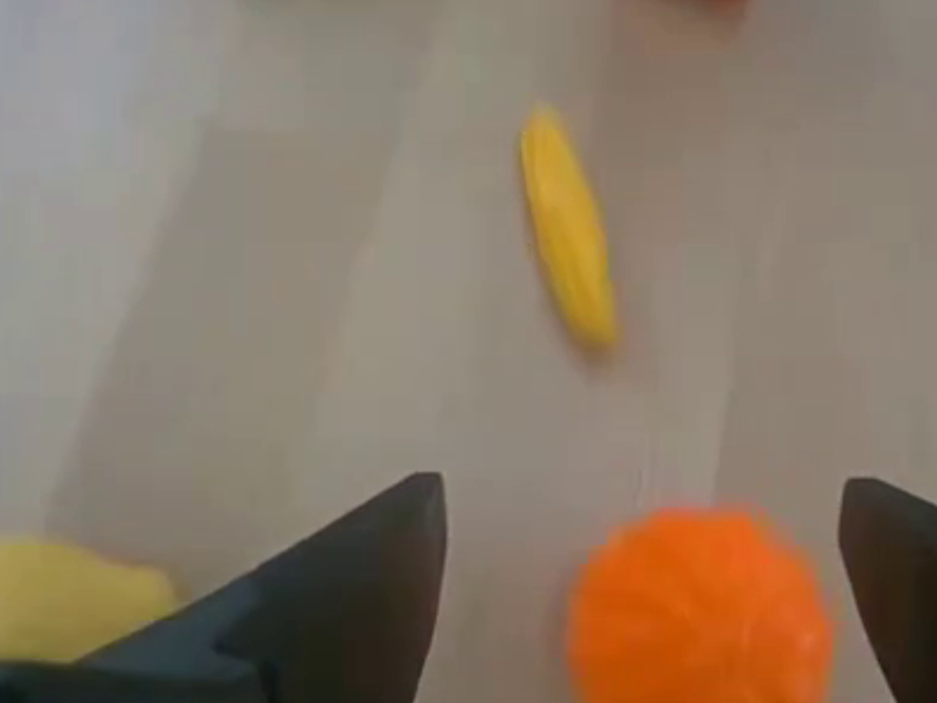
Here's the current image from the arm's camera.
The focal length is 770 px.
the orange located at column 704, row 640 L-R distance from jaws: 0.014 m to the right
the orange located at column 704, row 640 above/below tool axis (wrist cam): 0.034 m down
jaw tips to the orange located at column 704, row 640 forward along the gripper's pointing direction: 0.018 m
